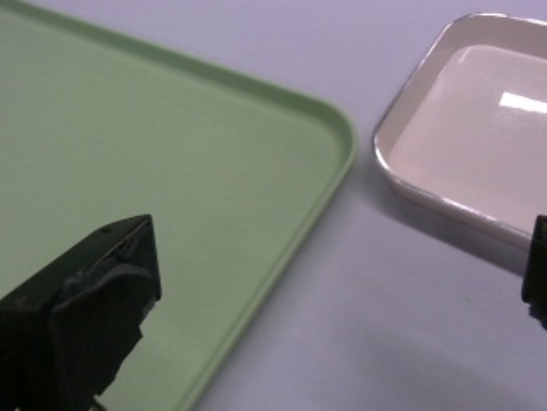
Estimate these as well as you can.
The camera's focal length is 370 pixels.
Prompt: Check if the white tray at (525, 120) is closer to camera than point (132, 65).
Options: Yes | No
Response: Yes

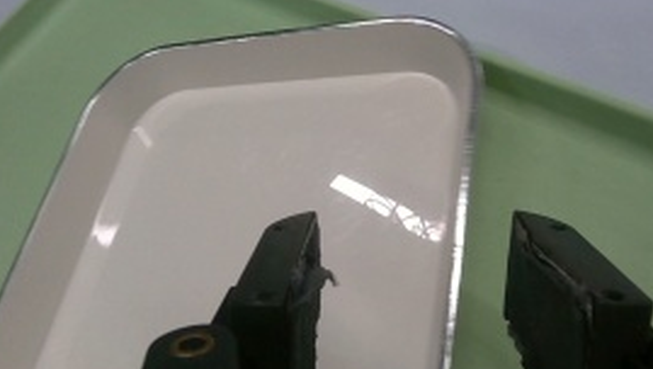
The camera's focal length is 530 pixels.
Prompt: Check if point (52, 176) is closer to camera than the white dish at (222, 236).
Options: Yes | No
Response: No

